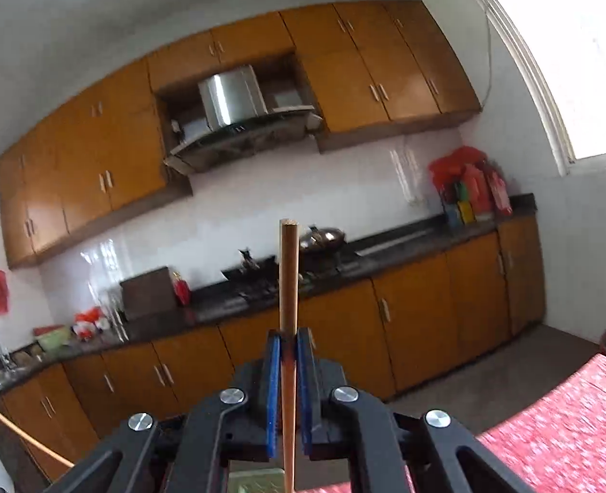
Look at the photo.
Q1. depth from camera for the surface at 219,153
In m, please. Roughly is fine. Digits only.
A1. 1.6

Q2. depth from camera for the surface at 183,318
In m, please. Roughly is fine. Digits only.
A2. 1.5

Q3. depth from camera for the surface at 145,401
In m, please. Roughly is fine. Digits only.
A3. 1.3

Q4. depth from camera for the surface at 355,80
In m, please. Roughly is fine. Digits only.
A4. 1.5

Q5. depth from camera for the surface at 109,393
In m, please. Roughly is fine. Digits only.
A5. 1.3

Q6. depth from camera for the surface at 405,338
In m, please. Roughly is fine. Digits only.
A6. 1.4

